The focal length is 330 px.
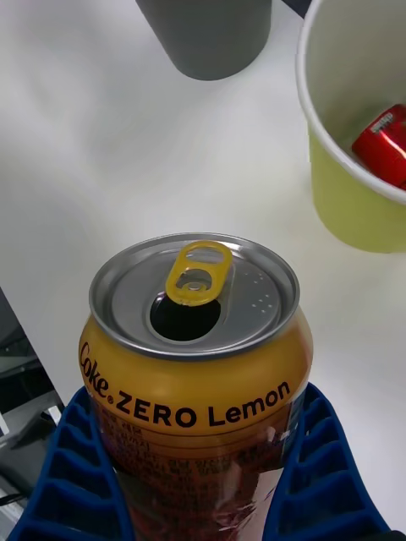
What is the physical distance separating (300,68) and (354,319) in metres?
0.287

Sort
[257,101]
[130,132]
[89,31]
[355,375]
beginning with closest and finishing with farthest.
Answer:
[355,375]
[257,101]
[130,132]
[89,31]

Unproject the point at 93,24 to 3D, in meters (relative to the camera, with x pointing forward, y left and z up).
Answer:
(0.577, 0.186, 0.437)

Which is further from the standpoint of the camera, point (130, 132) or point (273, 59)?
point (130, 132)

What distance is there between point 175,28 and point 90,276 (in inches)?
13.33

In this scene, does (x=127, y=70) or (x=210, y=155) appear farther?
(x=127, y=70)

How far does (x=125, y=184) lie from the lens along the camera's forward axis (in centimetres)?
50.5

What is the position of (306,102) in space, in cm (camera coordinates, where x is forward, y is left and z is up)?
(21.2, -6.9, 11.0)

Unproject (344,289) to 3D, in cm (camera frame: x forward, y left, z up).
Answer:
(40.3, -17.6, -2.0)

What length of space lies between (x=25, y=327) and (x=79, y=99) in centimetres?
38.6

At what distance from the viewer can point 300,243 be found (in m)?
0.425

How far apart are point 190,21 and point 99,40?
0.914ft

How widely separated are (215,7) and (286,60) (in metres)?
0.153

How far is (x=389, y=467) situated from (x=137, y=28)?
72.8 centimetres

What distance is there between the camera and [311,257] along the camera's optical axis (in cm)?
41.9

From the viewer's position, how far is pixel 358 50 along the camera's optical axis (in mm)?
285

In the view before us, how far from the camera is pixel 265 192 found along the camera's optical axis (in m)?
0.448

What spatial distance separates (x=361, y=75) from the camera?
31.6 centimetres

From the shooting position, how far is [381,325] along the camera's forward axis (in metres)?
0.387

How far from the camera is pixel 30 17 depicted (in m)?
0.616

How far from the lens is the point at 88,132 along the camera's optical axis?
1.771ft

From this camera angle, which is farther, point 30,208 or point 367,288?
point 30,208

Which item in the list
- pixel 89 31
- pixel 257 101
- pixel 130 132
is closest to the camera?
pixel 257 101
